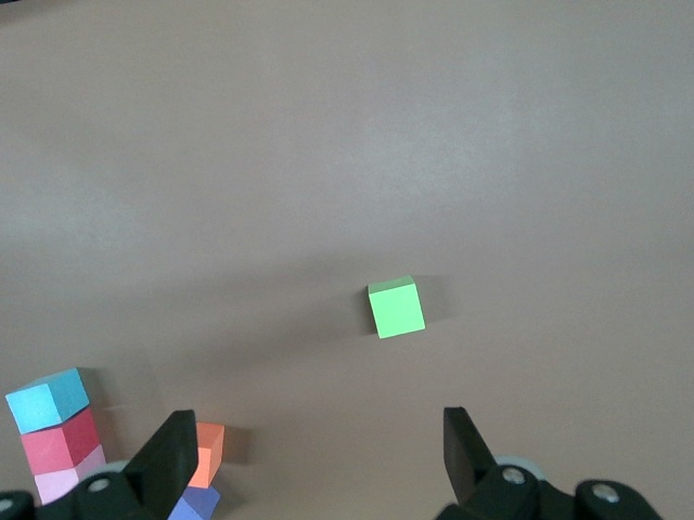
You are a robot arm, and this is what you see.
Operator: Checking: how far is the spot at 423,296 from my camera right now in m?
Robot: 0.588
Operator: What distance separates the spot at 423,296 from the spot at 168,410 in m?
Robot: 0.411
Operator: Find the depth of the spot at 438,469. Give it in m.
Robot: 0.620
Operator: distance camera the spot at 364,244
Give it in m.
Robot: 0.581
Operator: How far does the camera sit from the spot at 35,141 in m?
Robot: 0.574
Operator: How far away does the spot at 620,369 sit from the point where this was shot in m?
Robot: 0.593
Operator: How far apart are the spot at 616,294 and the spot at 438,469 in real space, point to point in m?
Robot: 0.359
